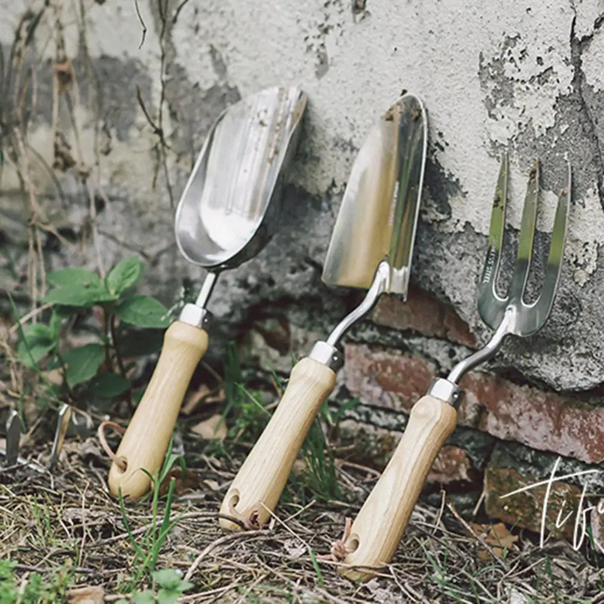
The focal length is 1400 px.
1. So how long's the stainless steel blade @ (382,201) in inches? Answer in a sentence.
In the real world, the longest dimension of the stainless steel blade @ (382,201) is about 5.3 inches.
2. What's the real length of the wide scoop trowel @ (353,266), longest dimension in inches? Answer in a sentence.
At its longest, the wide scoop trowel @ (353,266) measures roughly 12.1 inches.
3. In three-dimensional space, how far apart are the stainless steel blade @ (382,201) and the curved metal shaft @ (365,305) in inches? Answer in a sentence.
A string stretched from the stainless steel blade @ (382,201) to the curved metal shaft @ (365,305) would measure 2.9 inches.
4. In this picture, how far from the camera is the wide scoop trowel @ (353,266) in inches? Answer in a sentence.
The camera sees the wide scoop trowel @ (353,266) at a depth of 38.2 inches.
